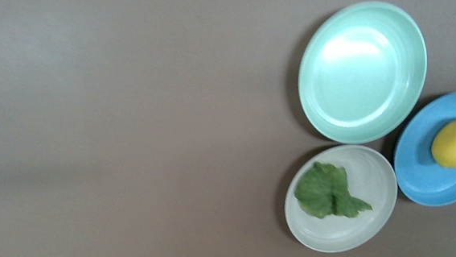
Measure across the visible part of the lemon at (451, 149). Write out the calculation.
Real span ≈ 7.4 cm
Edge pixels: (451, 122), (451, 167)
Span in pixels = 167 - 122 = 45 px
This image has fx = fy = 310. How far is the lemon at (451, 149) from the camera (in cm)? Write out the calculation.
Distance = focal length * real span / span in pixels = 310 * 7.4 / 45 = 51.0 cm
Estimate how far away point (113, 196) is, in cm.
49.9
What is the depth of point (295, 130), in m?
0.50
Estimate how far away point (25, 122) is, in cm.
44.6
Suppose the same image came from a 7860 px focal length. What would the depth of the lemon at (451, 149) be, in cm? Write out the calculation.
Distance = focal length * real span / span in pixels = 7860 * 7.4 / 45 = 1292.5 cm
